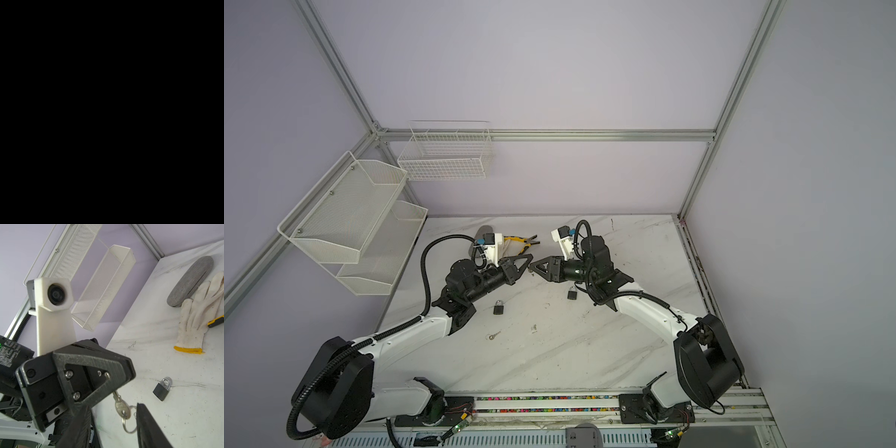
* **the white glove @ (197, 312) offset from gripper (L/R) (centimetres; use signs: + is right):** 22.3
* **jaw tips to the white glove @ (197, 312) forward along the tool axis (centimetres):** 25.8
